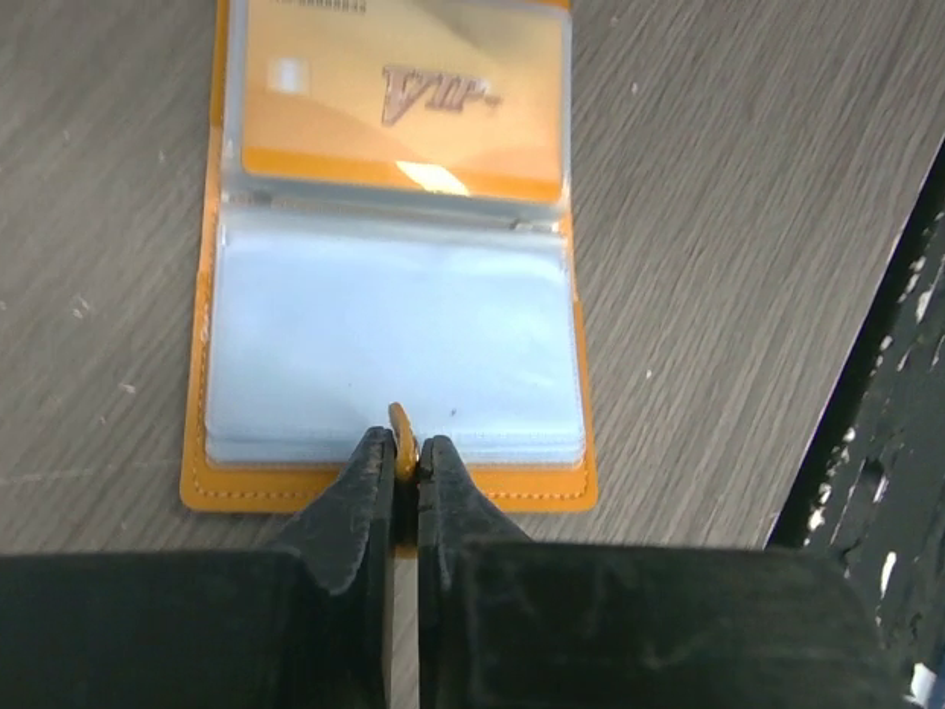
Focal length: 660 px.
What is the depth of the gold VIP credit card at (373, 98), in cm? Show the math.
Actual span ≈ 8.6 cm
Edges: (243, 95), (566, 103)
Span in pixels = √((566 − 243)² + (103 − 95)²) = 323 px
Distance = focal length × actual span / span in pixels = 660 × 8.6 / 323 = 17.6 cm
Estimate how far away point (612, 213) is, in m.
0.200
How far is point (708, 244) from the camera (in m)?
0.206
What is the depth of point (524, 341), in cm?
17.7
